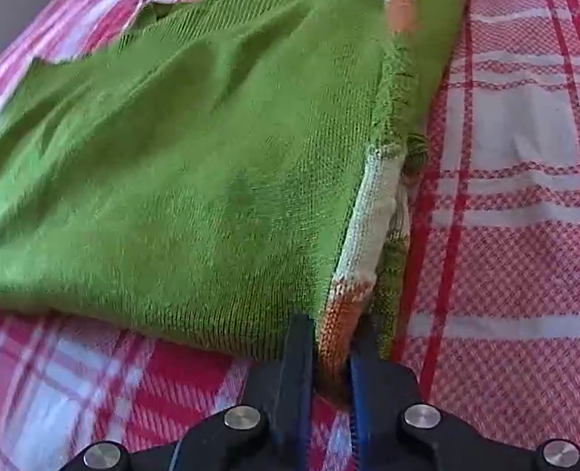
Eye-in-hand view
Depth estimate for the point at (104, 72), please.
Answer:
34.1 centimetres.
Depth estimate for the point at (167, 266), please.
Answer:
17.1 centimetres.
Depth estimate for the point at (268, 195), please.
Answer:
16.8 centimetres.
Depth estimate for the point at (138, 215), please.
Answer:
19.3 centimetres.
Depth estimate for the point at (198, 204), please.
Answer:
18.1 centimetres.
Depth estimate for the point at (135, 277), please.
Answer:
17.5 centimetres.
